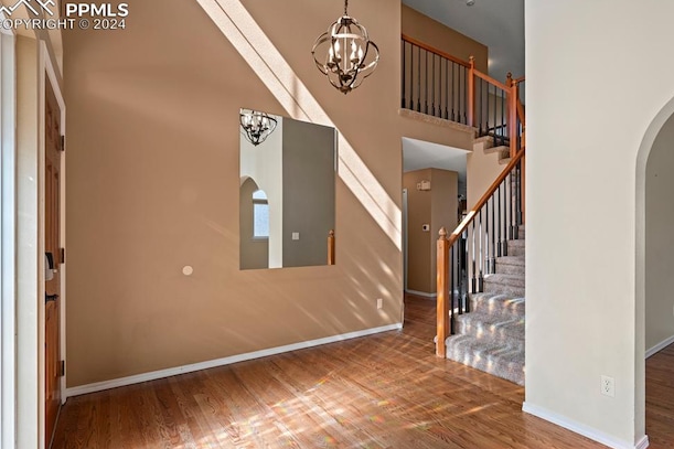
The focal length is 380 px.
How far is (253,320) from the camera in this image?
12.3 ft

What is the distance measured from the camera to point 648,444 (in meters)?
2.19

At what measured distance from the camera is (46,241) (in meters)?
2.14

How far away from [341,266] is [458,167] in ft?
12.0

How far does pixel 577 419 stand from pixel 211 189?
3.35 m

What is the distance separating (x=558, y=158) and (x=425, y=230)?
5.04 m

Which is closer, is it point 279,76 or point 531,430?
point 531,430

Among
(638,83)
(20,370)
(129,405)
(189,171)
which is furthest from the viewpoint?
(189,171)

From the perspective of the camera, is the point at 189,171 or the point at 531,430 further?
the point at 189,171

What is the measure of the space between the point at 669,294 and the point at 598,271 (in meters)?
2.92

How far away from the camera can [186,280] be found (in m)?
3.41

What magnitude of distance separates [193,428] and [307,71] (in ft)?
11.7

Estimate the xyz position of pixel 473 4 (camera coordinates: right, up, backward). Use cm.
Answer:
(224, 359, -612)

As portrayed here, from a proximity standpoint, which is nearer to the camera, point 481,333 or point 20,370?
point 20,370

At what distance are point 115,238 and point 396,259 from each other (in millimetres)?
3202

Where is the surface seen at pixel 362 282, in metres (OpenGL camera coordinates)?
(0.31, -0.72, -4.59)

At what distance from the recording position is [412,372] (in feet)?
11.1

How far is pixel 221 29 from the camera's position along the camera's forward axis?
3.65 m

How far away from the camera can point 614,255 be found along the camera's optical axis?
7.19ft

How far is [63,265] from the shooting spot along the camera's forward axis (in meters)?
2.81

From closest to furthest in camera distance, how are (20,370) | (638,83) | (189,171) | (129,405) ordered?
(20,370)
(638,83)
(129,405)
(189,171)

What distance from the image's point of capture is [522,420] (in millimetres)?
2507

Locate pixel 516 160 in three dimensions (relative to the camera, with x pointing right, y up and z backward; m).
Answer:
(2.22, 0.79, -4.60)
